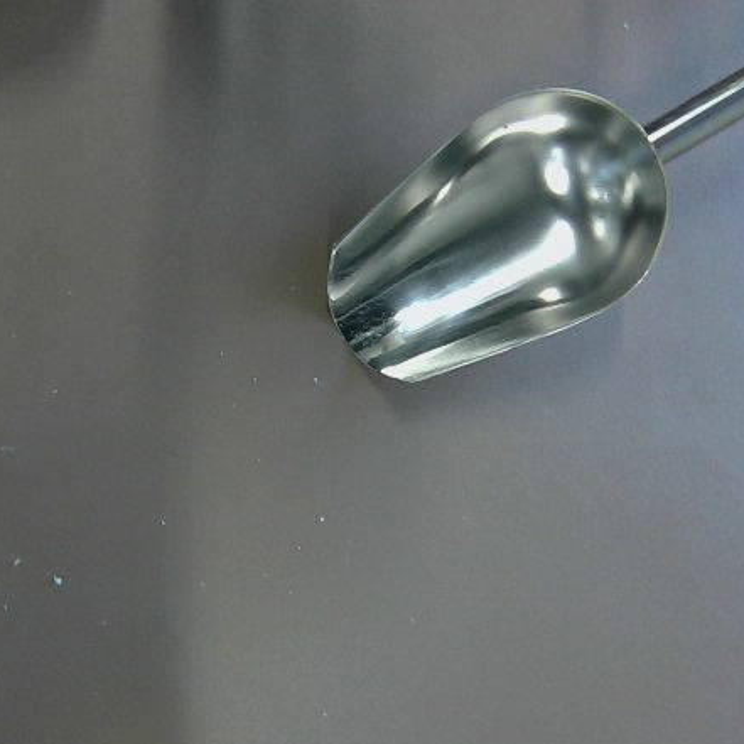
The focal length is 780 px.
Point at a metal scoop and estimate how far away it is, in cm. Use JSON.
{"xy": [508, 221], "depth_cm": 33.5}
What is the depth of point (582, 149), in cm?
33.1
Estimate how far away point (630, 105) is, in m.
0.37
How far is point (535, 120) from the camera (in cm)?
32.9
